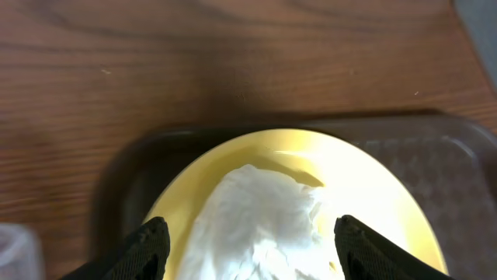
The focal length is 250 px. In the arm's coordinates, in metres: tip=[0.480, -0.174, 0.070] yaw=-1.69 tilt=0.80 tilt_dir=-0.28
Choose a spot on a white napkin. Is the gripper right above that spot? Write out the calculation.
White napkin: at (256, 240)
Spot straight below the gripper: (236, 229)
Offset right in the image ≈ 0.011 m
Offset up in the image ≈ -0.006 m
Image right, in the arm's axes = (cos(yaw), sin(yaw)) = (cos(-1.69), sin(-1.69)) = (-0.119, -0.993)
Image up, in the arm's axes = (-sin(yaw), cos(yaw)) = (0.993, -0.119)
Move = offset right × image right + offset up × image up = 0.011 × (-0.119, -0.993) + (-0.006) × (0.993, -0.119) = (-0.007, -0.010) m
Target = tip + move = (0.480, -0.174) + (-0.007, -0.010) = (0.473, -0.184) m
Length of the move = √((-0.007)² + (-0.010)²) = 0.012 m
Lined up (within 0.02 m)? 0.012 < 0.02, so yes
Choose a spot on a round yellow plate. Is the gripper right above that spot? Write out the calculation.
Round yellow plate: at (304, 154)
Spot straight below the gripper: (236, 229)
Offset right in the image ≈ 0.048 m
Offset up in the image ≈ 0.048 m
Image right, in the arm's axes = (cos(yaw), sin(yaw)) = (cos(-1.69), sin(-1.69)) = (-0.119, -0.993)
Image up, in the arm's axes = (-sin(yaw), cos(yaw)) = (0.993, -0.119)
Move = offset right × image right + offset up × image up = 0.048 × (-0.119, -0.993) + 0.048 × (0.993, -0.119) = (0.042, -0.053) m
Target = tip + move = (0.480, -0.174) + (0.042, -0.053) = (0.522, -0.227) m
Length of the move = √(0.042² + (-0.053)²) = 0.068 m
Lined up (within 0.02 m)? 0.068 ≥ 0.02, so no
